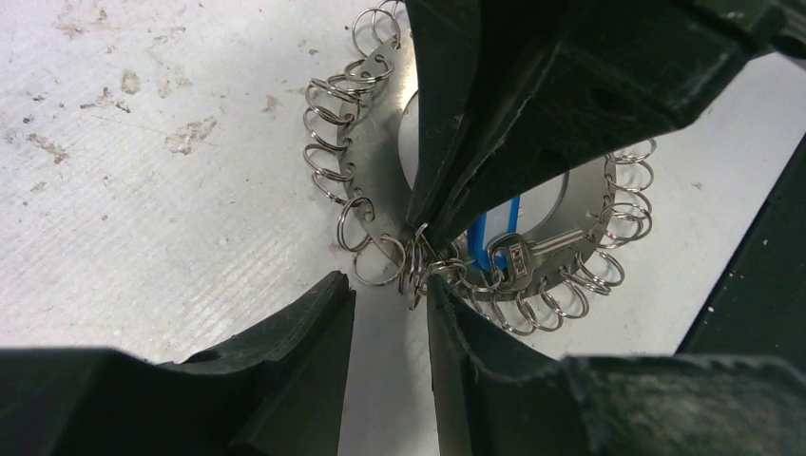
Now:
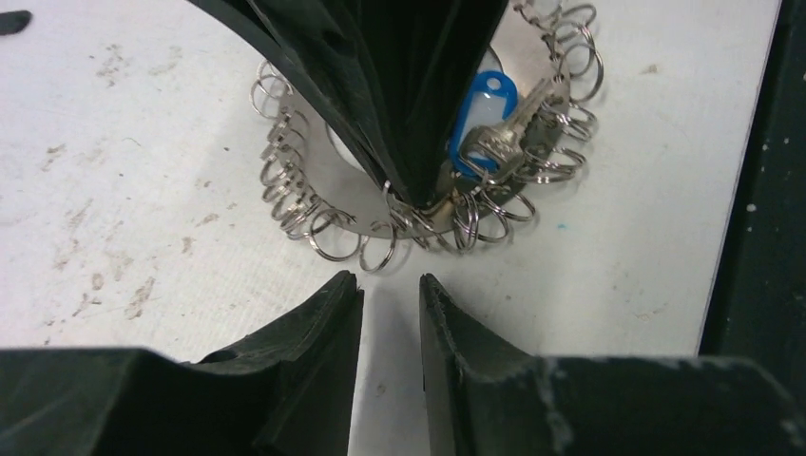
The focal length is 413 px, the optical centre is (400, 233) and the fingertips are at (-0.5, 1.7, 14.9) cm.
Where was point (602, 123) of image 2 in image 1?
[654, 217]
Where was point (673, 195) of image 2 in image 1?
[677, 279]
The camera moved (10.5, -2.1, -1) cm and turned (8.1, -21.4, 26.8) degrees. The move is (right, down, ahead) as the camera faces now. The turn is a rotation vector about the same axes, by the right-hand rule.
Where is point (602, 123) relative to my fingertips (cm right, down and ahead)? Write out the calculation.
Same point in image 1: (654, 217)
Lens distortion: small
Corrected for the turn = (654, 217) rotated by (-8.1, 21.4, -26.8) degrees = (891, 80)
Disparity in x = 891 - 602 = 289 px
Pixels from centre = 891 - 400 = 491 px
Depth = (focal length * move right - pixels from centre * move ahead) / disparity = (413 * 10.5 - 491 * (-1)) / 289 = (4336.5 - (-491)) / 289 = 4827.5 / 289 = 16.7 cm
Right of the camera = (x - centre x) * depth / focal length = (602 - 400) * 16.7 / 413 = 8.2 cm
Down from the camera = (y - centre y) * depth / focal length = (123 - 233) * 16.7 / 413 = -4.4 cm
From the fingertips = (right, down, depth) - fingertips = (8.2, -4.4, 16.7) - (-0.5, 1.7, 14.9) = (8.7, -6.1, 1.8) cm
Is that point where the fingertips would close? no
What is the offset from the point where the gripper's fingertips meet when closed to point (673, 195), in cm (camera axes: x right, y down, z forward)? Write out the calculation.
Same point in image 1: (677, 279)
Lens distortion: small
Corrected for the turn = (677, 279) rotated by (-8.1, 21.4, -26.8) degrees = (993, 134)
Disparity in x = 993 - 673 = 320 px
Pixels from centre = 993 - 400 = 593 px
Depth = (focal length * move right - pixels from centre * move ahead) / disparity = (413 * 10.5 - 593 * (-1)) / 320 = (4336.5 - (-593)) / 320 = 4929.5 / 320 = 15.4 cm
Right of the camera = (x - centre x) * depth / focal length = (673 - 400) * 15.4 / 413 = 10.2 cm
Down from the camera = (y - centre y) * depth / focal length = (195 - 233) * 15.4 / 413 = -1.4 cm
From the fingertips = (right, down, depth) - fingertips = (10.2, -1.4, 15.4) - (-0.5, 1.7, 14.9) = (10.7, -3.1, 0.5) cm
Is that point where the fingertips would close? no
